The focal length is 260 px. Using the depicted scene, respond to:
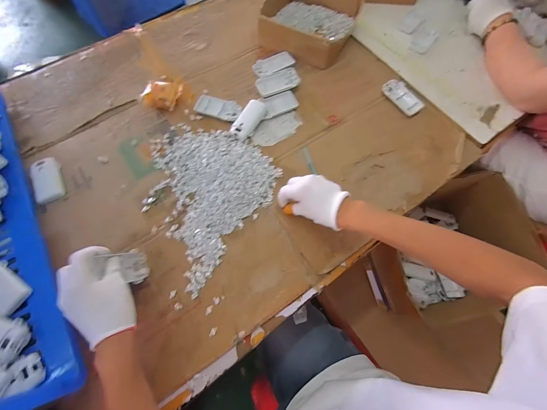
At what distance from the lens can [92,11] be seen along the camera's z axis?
137.6 cm

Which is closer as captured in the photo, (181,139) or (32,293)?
(32,293)

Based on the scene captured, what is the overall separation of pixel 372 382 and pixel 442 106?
56.6 cm

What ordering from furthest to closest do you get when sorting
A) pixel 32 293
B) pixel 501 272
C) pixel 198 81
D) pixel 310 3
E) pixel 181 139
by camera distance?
pixel 310 3 > pixel 198 81 > pixel 181 139 > pixel 32 293 > pixel 501 272

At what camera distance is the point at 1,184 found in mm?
443

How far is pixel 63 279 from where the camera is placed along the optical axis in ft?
1.122

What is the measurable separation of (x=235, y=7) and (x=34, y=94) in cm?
53.5

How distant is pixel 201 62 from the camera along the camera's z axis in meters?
0.621

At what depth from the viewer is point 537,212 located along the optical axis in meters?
0.650

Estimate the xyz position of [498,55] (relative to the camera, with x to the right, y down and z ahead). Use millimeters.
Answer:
(515, -343, 601)

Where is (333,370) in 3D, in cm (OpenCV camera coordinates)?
(11.1, 30.6, 48.6)

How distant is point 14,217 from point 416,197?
2.345 ft

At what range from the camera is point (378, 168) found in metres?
0.535

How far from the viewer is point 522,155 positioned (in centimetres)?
61.9

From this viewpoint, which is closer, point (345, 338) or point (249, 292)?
point (249, 292)

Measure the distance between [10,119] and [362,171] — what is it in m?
0.732

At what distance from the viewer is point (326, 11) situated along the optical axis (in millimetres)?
675

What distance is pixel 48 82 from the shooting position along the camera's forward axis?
1.955 feet

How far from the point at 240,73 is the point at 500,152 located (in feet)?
2.148

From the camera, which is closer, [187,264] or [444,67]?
[187,264]

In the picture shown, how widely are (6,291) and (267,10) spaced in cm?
72.7

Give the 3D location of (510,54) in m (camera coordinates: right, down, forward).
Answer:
(0.520, -0.330, 0.576)

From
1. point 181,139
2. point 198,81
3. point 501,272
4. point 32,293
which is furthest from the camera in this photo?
point 198,81
